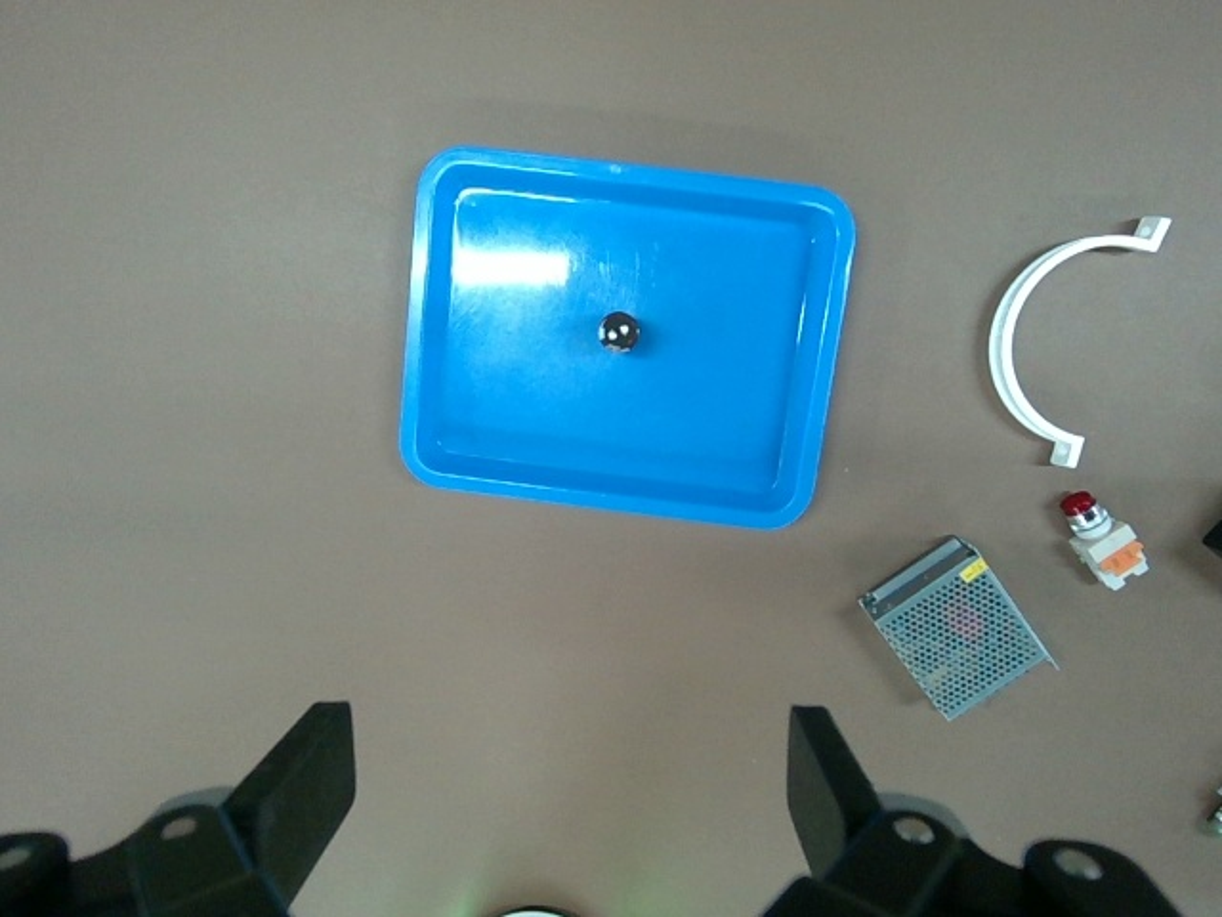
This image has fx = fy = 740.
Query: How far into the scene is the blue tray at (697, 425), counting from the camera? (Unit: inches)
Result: 24.0
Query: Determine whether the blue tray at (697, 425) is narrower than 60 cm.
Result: yes
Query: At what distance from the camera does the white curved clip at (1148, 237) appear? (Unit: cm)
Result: 55.1
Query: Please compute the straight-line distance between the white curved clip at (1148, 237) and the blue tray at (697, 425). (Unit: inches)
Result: 14.4
